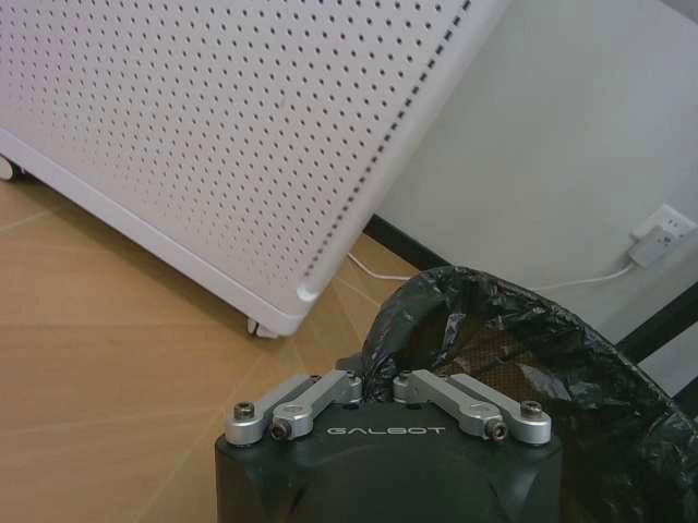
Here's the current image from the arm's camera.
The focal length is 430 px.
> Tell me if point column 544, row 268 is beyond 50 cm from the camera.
Yes
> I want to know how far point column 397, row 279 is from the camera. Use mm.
1023 mm
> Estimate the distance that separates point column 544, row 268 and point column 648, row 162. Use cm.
29.5 cm
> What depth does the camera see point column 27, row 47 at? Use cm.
53.3 cm
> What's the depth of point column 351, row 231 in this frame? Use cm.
53.7 cm
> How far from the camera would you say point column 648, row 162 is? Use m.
0.850 m
